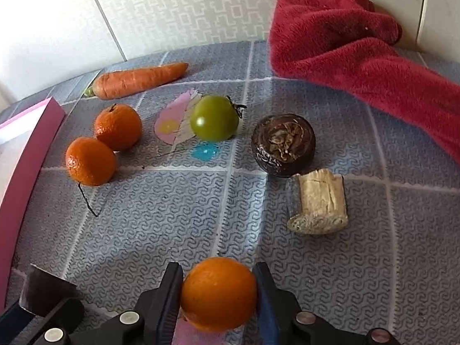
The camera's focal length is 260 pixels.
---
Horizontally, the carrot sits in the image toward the left.
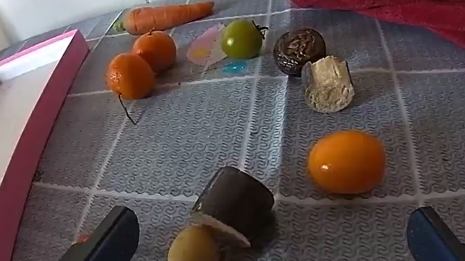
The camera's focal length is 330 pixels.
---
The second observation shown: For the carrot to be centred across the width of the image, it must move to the right.
